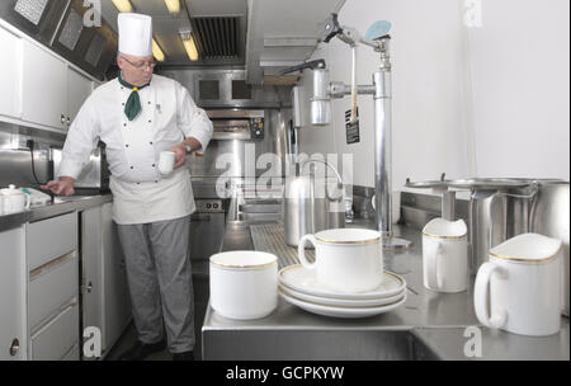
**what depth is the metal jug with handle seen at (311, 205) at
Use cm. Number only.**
104.7

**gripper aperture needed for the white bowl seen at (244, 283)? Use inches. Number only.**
3.6

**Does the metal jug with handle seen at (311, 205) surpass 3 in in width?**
yes

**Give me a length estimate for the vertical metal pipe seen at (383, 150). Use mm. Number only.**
456

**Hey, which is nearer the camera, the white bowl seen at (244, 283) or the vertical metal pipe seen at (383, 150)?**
white bowl

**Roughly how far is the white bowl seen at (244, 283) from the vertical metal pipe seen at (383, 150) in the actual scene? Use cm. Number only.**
55.1

